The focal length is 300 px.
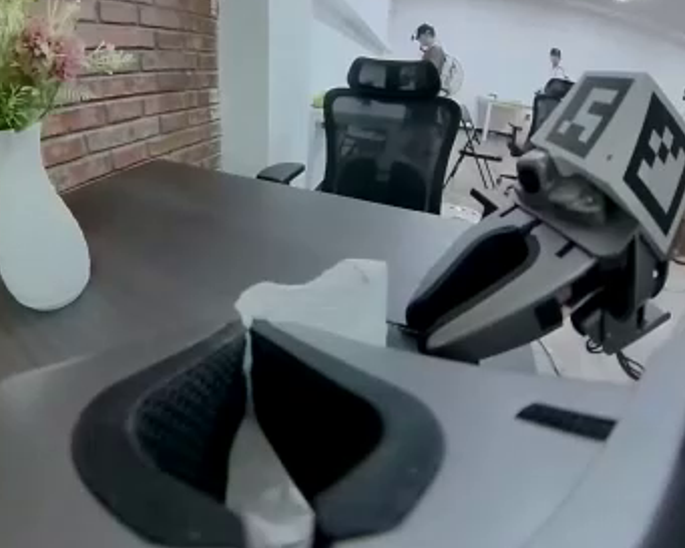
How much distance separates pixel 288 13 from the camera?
77.1cm

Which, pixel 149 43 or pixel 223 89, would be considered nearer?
pixel 149 43

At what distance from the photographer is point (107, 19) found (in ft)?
1.156

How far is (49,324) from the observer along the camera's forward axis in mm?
234

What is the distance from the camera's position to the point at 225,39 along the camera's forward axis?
732 millimetres

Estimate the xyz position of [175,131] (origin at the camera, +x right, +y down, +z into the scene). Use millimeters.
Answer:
(-470, -399, 711)

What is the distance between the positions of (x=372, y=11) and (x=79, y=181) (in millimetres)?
3354

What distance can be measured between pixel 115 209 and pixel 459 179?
10.489 feet

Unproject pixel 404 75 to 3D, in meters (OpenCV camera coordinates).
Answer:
(0.280, -0.720, 1.017)

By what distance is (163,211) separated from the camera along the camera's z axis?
458 mm

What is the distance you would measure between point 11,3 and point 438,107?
1204 millimetres

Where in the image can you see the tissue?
[316,296]

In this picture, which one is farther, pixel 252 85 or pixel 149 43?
pixel 252 85

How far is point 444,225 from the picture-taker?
570 millimetres

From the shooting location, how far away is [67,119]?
0.378 m

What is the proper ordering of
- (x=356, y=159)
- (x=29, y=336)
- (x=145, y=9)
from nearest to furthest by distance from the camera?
(x=29, y=336), (x=145, y=9), (x=356, y=159)

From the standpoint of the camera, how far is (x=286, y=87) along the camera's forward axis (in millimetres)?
925

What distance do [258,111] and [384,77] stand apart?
0.532 m
